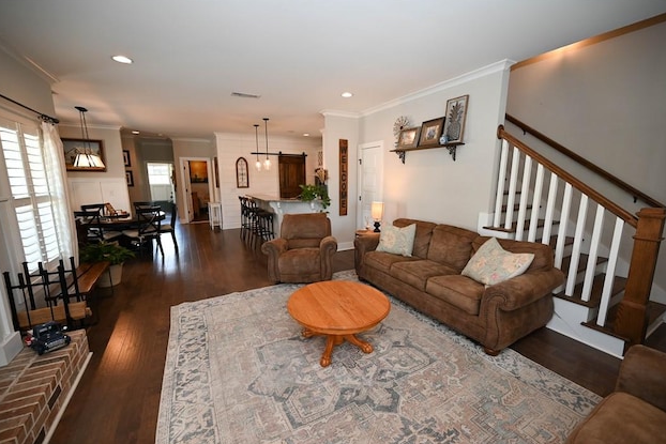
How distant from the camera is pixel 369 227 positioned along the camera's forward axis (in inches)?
197

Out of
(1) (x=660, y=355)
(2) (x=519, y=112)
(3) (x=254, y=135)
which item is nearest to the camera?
(1) (x=660, y=355)

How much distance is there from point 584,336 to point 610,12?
261cm

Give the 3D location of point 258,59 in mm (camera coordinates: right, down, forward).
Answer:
(-735, -1609, 2714)

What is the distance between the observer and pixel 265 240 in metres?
6.15

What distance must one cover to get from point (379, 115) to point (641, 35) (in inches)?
122

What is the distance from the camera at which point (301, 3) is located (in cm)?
184

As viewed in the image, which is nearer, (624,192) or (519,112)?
(624,192)

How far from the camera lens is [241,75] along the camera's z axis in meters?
3.14

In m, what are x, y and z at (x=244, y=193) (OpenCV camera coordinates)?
(-2.51, -0.82, 7.80)

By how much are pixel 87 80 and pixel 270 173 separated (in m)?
4.91

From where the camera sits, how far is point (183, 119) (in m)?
5.44

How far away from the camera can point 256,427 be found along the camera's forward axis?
5.39 feet

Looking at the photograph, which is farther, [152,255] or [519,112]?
[152,255]

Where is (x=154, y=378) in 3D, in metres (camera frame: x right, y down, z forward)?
(-1.34, 1.18, 2.07)

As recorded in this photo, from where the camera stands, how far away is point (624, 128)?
3081 millimetres

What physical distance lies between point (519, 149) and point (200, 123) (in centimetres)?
583

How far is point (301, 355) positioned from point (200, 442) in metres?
0.88

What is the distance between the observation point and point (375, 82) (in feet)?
11.4

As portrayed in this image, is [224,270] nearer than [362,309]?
No

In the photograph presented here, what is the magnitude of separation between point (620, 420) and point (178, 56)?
392 cm

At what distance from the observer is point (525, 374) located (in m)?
2.05

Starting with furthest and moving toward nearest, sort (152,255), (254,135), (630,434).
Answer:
(254,135) > (152,255) > (630,434)
